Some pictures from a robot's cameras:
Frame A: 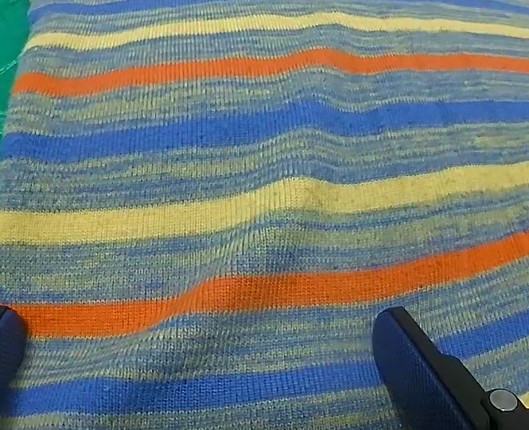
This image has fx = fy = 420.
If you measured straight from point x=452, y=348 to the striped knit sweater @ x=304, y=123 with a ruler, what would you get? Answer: 84 millimeters
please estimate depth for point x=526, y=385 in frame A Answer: 97 millimeters
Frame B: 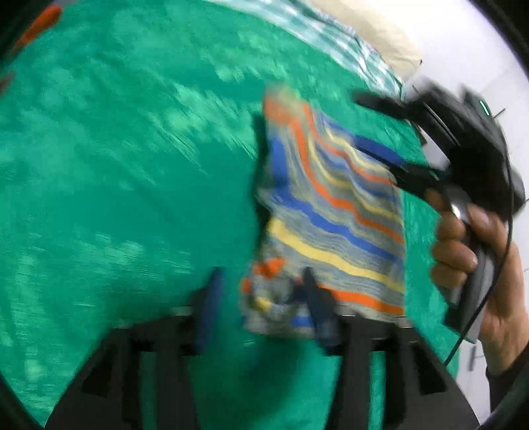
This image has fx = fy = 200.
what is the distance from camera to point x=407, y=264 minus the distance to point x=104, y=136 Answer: 141 millimeters
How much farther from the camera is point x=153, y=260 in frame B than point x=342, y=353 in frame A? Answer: 20 millimeters
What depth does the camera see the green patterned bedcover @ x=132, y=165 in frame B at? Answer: 133 millimeters
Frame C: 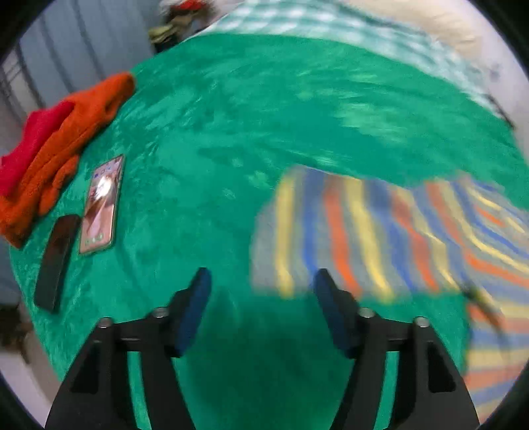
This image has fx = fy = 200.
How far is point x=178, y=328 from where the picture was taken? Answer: 67 millimeters
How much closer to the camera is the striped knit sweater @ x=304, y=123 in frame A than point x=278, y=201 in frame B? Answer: 31 millimeters
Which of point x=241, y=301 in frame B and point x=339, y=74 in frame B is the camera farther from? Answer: Point x=339, y=74 in frame B
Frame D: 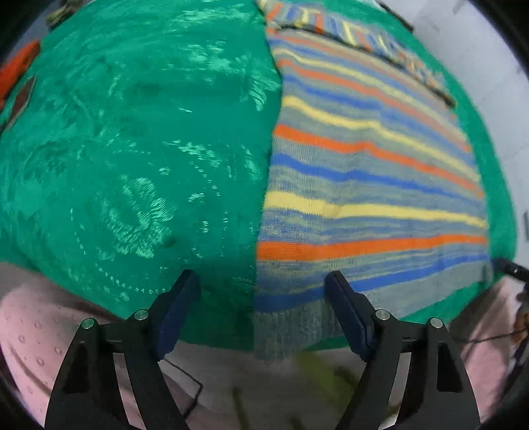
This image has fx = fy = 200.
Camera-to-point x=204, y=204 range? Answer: 119 millimeters
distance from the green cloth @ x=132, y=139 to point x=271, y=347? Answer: 169 millimeters
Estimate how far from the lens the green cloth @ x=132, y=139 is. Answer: 121 millimeters
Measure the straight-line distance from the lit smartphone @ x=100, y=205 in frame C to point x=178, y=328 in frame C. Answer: 211 millimeters
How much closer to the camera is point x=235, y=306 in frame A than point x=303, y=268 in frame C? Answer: 39 millimeters
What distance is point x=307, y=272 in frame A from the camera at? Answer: 110 millimeters
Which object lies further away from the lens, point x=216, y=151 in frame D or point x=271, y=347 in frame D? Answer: Point x=216, y=151 in frame D
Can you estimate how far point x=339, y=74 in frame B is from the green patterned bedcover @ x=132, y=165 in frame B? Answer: 725 millimeters
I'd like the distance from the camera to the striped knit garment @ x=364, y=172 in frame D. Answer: 145 millimeters
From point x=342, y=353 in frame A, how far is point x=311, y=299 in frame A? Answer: 17 millimeters
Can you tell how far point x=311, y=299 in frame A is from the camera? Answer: 107 millimeters
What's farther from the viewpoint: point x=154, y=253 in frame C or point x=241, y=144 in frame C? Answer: Point x=241, y=144 in frame C
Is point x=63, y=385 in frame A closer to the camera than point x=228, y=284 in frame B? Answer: Yes
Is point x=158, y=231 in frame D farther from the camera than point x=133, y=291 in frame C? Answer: No
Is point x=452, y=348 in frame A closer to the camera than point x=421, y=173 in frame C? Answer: Yes
